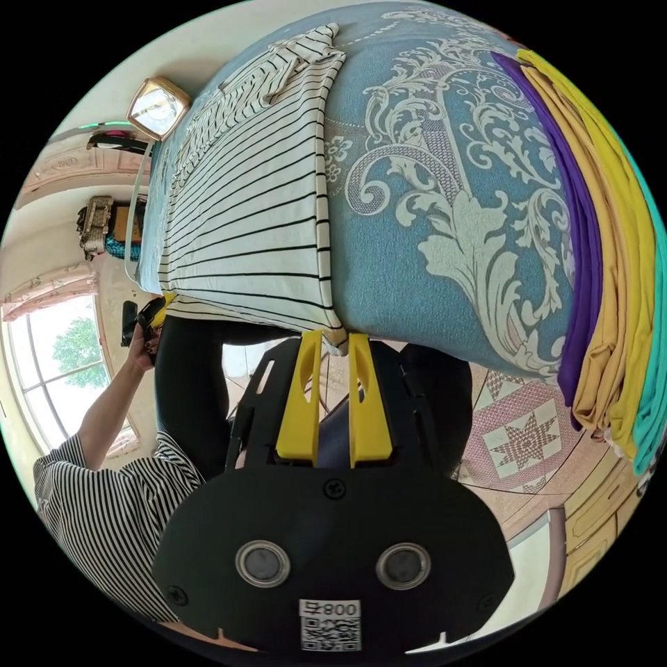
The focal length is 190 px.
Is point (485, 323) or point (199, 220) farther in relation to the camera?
point (199, 220)

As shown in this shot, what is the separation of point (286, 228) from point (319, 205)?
5.1cm

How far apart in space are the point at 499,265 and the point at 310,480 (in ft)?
0.592

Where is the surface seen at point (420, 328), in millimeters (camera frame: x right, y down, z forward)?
(76, -12, 164)

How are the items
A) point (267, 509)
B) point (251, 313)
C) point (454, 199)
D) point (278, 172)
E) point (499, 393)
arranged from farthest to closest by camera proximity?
point (499, 393), point (251, 313), point (278, 172), point (454, 199), point (267, 509)

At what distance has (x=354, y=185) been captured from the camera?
0.524 ft

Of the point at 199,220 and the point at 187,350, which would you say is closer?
the point at 199,220

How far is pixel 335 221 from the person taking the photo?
17.7 centimetres

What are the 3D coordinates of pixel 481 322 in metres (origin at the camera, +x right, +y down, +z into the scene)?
(0.118, -0.016, 0.132)

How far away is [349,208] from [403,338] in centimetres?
13.9

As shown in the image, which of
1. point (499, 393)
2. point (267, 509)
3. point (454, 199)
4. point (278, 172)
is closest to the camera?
point (267, 509)

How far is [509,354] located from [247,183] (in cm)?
39.2

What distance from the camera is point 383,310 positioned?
0.571 feet

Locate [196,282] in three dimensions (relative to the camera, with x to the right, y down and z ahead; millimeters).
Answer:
(-304, -128, 350)

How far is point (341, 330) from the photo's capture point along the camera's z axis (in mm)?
203

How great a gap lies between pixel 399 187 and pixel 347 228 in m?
0.065

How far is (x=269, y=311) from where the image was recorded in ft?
0.846

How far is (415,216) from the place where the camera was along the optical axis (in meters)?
0.139

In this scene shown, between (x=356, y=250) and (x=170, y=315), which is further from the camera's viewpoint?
(x=170, y=315)

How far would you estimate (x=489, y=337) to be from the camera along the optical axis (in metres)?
0.134

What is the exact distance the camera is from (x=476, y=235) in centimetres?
11.7

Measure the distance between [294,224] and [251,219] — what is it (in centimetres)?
9.4

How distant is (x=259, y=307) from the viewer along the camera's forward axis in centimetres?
26.4
